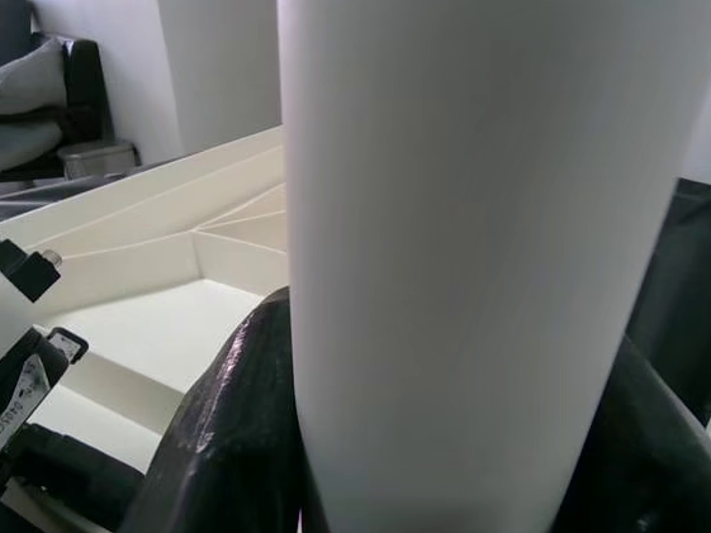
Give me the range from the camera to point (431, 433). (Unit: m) It's 0.053 metres away.
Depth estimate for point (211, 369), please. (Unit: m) That's 0.066 metres.
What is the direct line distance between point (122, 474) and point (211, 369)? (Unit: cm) approx 16.8 centimetres
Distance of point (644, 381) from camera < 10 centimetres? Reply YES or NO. YES
